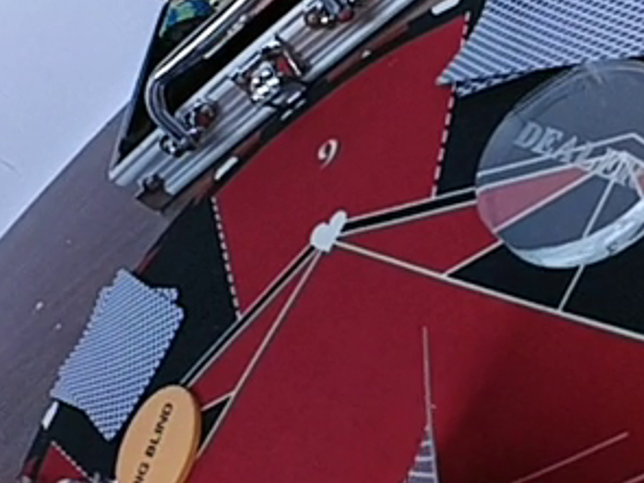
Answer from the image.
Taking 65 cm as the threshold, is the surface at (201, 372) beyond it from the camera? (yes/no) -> No.
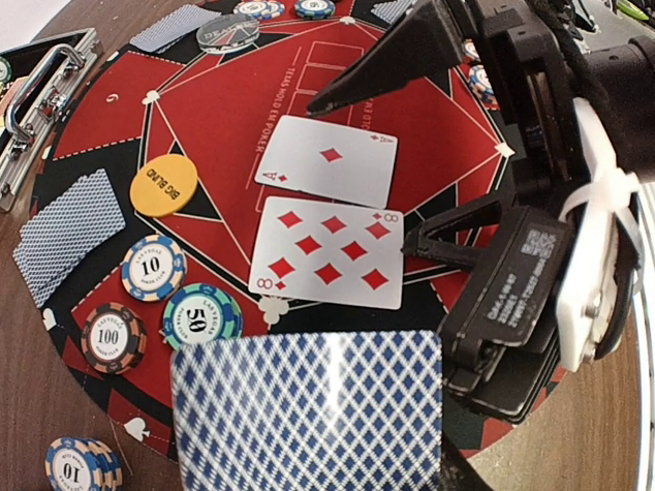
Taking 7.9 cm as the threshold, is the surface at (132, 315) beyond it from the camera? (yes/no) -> Yes.
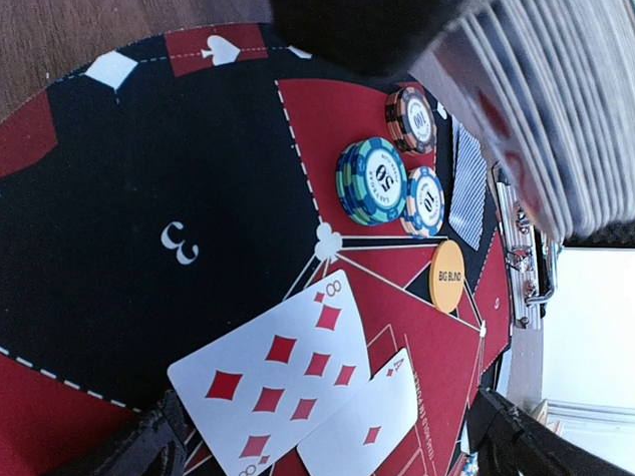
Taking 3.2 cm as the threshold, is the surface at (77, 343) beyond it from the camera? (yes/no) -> Yes.
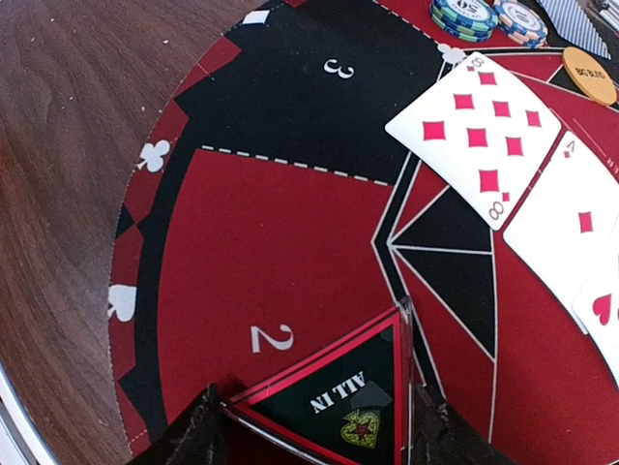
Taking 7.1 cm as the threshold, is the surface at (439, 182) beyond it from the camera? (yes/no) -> Yes.
